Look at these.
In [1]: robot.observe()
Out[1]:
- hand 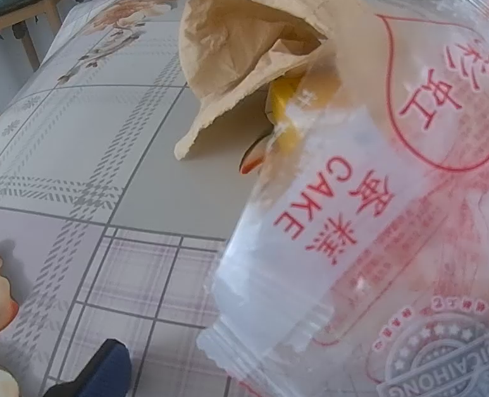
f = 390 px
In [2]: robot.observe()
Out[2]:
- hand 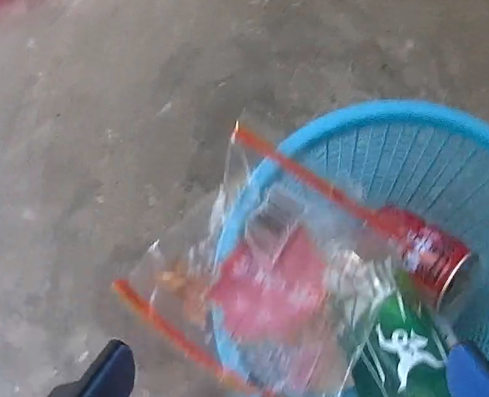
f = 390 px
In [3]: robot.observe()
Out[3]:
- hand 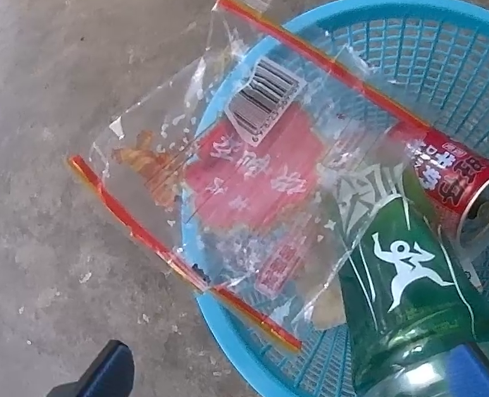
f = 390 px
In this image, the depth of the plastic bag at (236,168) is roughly 18.8 centimetres.
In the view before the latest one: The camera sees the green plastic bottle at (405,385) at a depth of 16.8 centimetres.
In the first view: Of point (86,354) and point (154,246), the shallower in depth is point (86,354).
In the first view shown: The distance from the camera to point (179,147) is 17.4 centimetres.
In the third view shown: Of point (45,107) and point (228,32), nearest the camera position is point (228,32).
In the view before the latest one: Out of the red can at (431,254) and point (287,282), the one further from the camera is the red can at (431,254).
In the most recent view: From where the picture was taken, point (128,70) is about 50.7 centimetres away.
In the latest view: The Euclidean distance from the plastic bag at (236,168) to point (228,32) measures 7.0 centimetres.
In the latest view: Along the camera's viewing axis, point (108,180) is 16.5 centimetres out.
